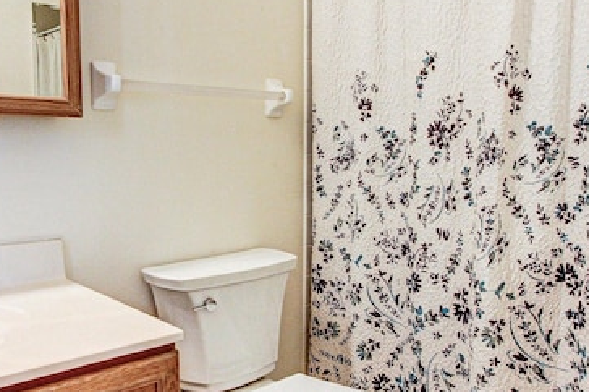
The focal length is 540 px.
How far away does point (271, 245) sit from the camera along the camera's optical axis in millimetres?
1855

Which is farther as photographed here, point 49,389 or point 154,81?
point 154,81

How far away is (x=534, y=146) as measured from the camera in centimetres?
142

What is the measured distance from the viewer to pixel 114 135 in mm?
1415

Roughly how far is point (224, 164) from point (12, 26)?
72 centimetres

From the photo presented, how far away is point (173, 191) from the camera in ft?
5.11

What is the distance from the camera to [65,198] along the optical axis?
1.33 metres

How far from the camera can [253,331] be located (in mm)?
1557

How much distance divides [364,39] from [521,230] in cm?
73

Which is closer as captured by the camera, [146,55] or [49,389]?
[49,389]

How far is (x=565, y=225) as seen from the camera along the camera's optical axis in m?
1.39

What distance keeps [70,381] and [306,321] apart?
122 centimetres

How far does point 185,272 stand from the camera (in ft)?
4.73

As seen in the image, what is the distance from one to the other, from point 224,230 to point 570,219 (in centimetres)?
93

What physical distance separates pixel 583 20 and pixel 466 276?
0.69 meters

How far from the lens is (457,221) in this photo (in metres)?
1.57

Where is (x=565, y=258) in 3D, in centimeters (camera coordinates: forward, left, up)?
(139, -64, -15)

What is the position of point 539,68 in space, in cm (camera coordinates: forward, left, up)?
(140, -59, 31)

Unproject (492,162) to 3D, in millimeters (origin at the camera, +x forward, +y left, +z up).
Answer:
(1456, -500, 85)

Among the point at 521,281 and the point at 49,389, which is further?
the point at 521,281

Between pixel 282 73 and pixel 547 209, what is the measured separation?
3.00 ft
